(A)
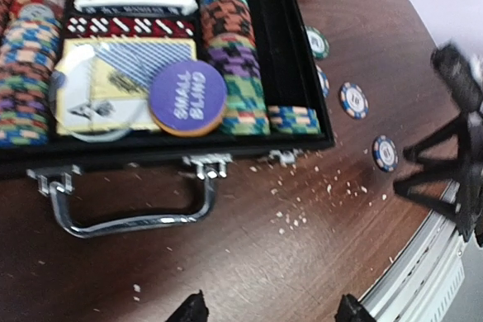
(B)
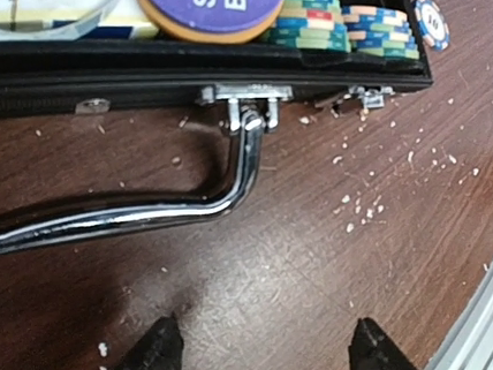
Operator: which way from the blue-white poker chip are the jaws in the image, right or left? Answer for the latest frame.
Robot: left
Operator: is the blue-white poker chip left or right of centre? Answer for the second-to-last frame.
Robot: right
